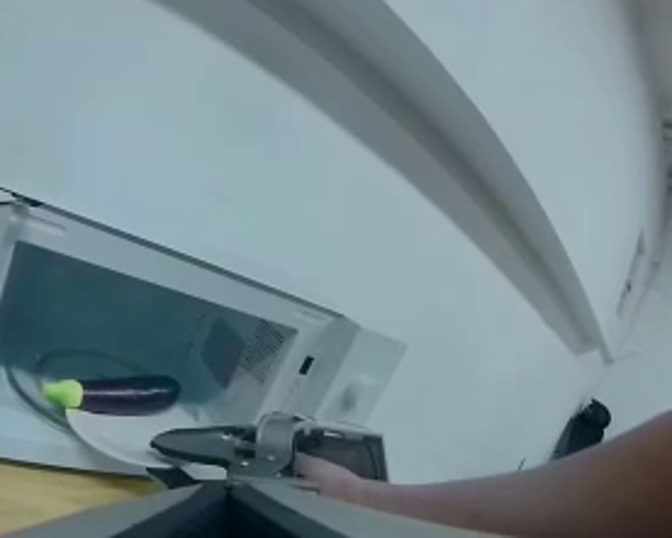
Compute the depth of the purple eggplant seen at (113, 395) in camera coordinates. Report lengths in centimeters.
32.5 centimeters

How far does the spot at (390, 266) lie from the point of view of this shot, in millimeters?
924 millimeters

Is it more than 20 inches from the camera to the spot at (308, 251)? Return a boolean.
true

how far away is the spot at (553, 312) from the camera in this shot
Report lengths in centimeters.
176.1 centimeters

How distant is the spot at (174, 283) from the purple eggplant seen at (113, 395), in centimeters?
16.4 centimeters

